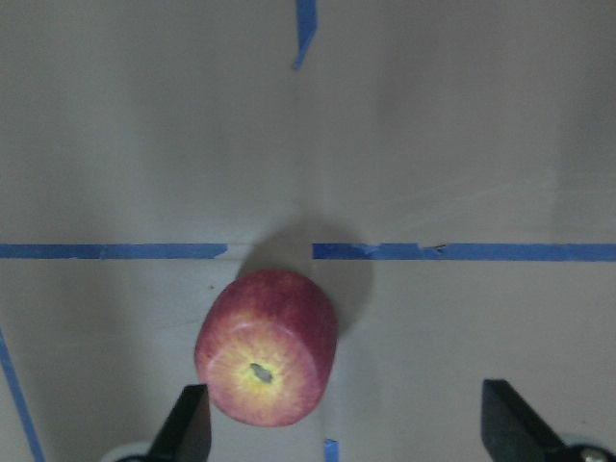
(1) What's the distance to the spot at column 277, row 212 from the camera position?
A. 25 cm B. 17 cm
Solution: A
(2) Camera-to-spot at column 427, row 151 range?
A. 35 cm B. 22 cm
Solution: B
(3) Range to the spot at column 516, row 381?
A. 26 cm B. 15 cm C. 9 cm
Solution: A
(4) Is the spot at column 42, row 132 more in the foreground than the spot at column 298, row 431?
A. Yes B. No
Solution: A
